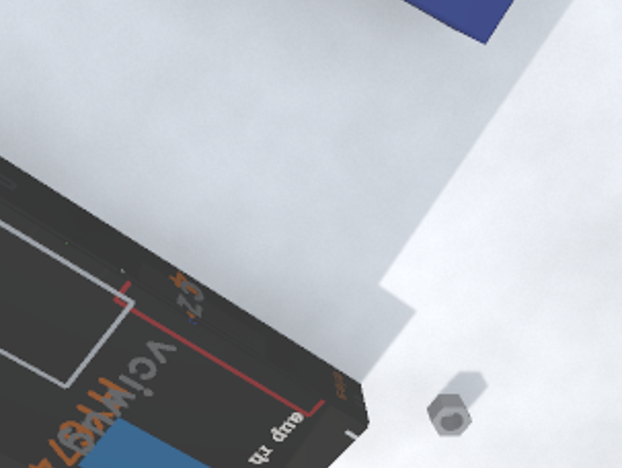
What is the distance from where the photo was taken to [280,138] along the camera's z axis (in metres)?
0.186

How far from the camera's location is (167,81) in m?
0.176

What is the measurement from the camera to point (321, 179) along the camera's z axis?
0.193 meters

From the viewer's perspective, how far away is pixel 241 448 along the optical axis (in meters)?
0.212

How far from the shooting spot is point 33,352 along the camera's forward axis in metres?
0.189

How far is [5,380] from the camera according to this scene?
193 mm
